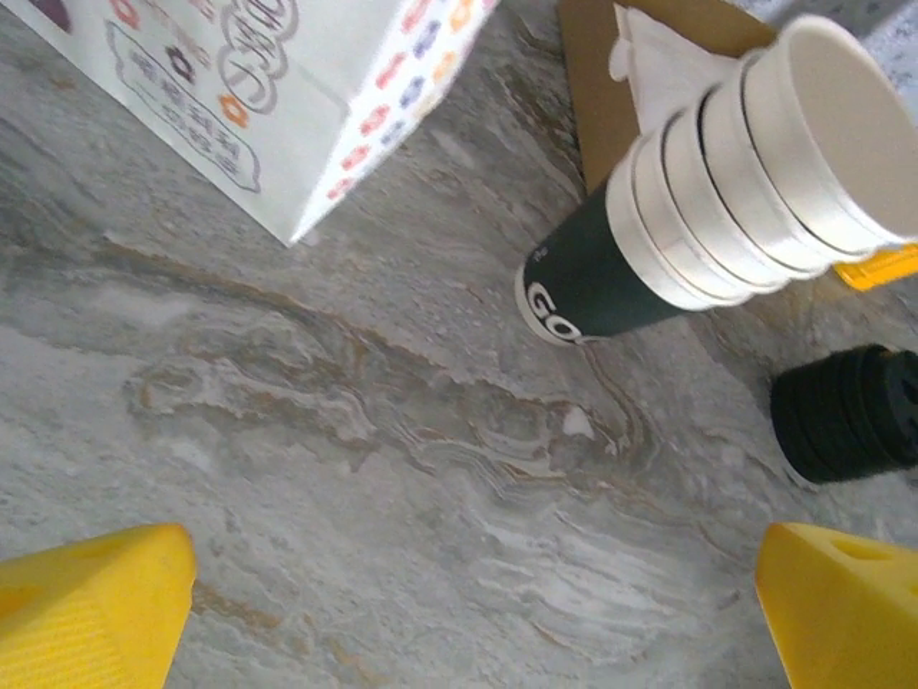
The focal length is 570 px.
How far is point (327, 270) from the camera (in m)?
0.28
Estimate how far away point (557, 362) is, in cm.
33.1
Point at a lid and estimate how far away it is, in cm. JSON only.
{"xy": [848, 416], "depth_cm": 37.1}
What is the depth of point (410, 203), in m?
0.31
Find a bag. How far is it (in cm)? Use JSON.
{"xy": [273, 101], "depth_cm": 19.2}
